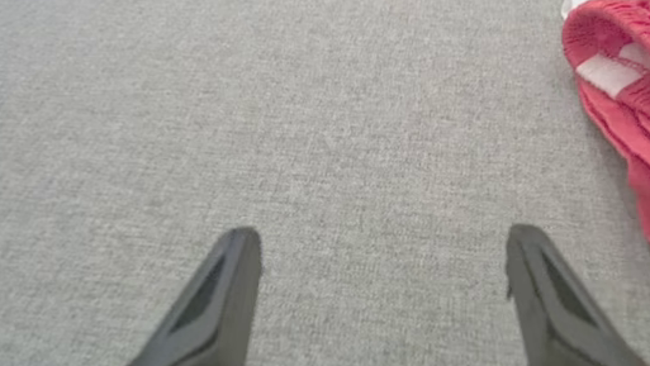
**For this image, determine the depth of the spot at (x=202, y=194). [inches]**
7.6 inches

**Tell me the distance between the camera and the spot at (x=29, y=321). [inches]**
6.4 inches

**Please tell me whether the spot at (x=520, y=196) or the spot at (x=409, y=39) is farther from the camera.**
The spot at (x=409, y=39)

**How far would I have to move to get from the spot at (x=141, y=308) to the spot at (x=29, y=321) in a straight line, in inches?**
1.1 inches

